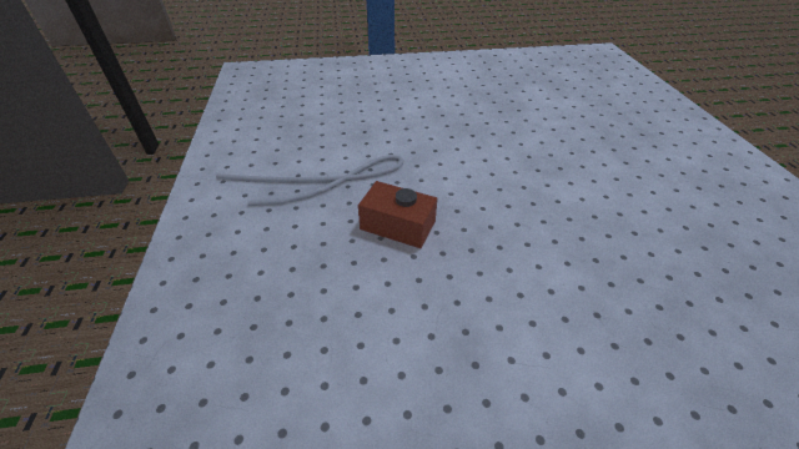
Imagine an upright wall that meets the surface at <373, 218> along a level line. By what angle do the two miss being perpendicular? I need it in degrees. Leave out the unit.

90

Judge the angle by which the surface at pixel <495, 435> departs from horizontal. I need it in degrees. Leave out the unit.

0

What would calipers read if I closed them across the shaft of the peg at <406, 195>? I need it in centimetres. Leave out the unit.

2.1

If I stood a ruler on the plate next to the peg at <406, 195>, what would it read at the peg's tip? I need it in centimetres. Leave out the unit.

0.6

